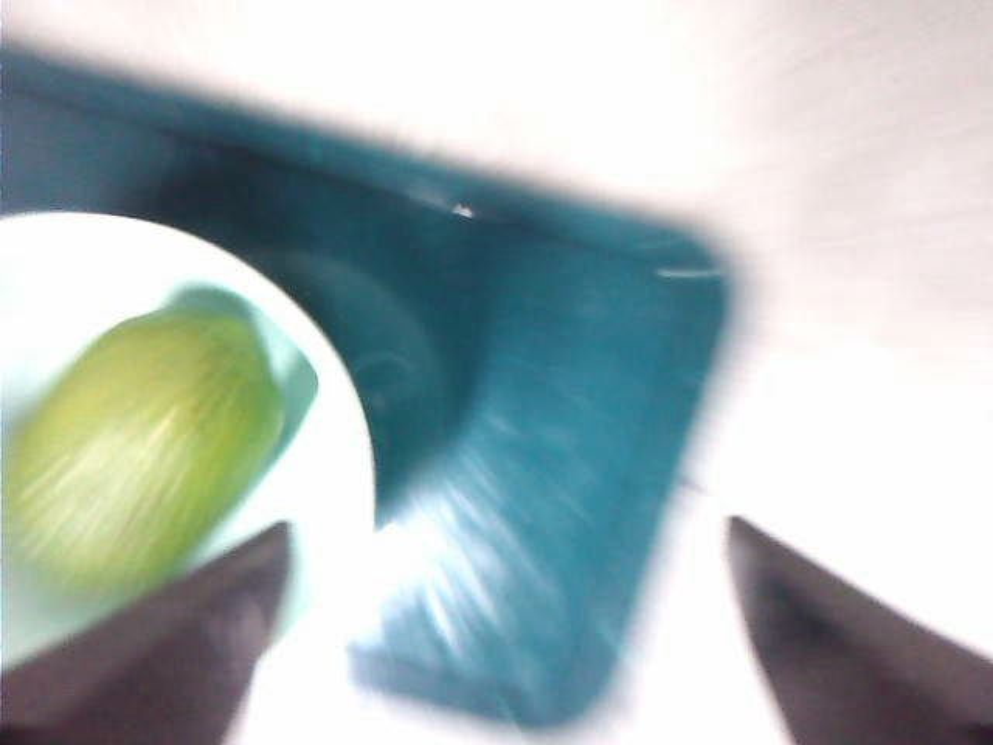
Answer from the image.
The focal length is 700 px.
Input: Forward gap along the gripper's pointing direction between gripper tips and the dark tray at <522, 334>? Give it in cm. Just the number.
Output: 8.1
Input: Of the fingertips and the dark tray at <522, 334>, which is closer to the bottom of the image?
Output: the fingertips
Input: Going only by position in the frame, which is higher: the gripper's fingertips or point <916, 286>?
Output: point <916, 286>
